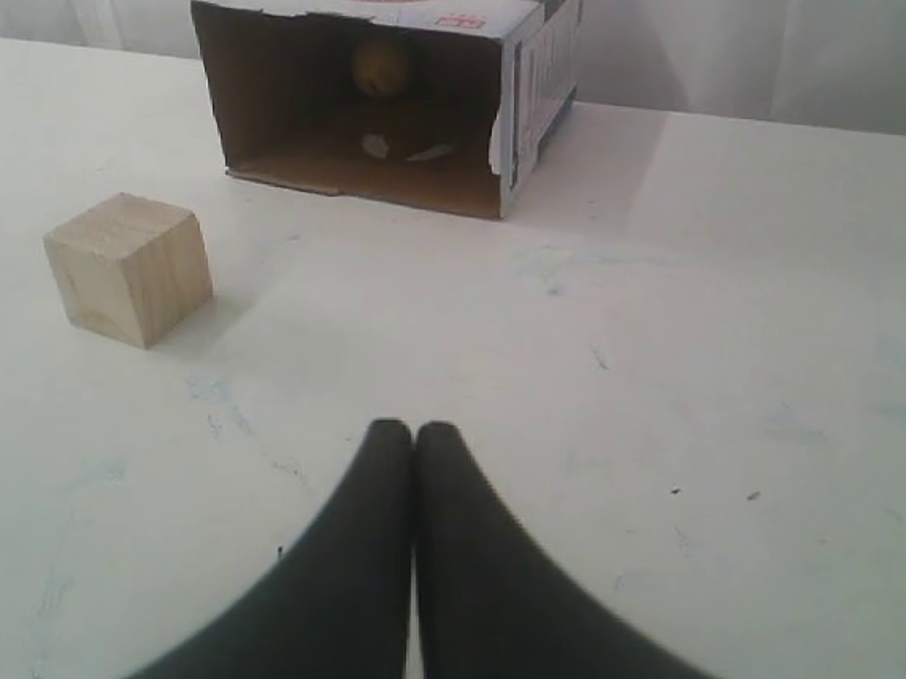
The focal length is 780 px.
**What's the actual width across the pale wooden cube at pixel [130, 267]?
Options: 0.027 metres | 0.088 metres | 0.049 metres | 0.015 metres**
0.088 metres

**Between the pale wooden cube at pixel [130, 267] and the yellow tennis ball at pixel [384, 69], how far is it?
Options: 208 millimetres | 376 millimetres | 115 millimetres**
376 millimetres

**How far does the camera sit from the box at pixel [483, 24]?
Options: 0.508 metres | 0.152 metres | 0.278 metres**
0.508 metres

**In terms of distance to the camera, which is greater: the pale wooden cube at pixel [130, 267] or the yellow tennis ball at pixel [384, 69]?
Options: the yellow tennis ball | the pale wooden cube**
the yellow tennis ball

